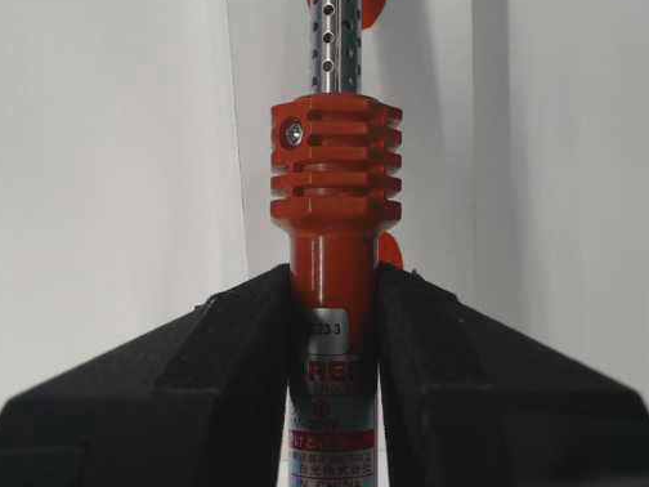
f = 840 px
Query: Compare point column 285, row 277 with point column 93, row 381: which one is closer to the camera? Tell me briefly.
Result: Point column 93, row 381 is closer.
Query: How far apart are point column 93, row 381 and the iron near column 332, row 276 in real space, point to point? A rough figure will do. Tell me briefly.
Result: 7 cm
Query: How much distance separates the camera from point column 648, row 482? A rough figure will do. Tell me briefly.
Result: Somewhere near 7 cm.
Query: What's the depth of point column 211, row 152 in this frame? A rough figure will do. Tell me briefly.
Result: Around 22 cm.
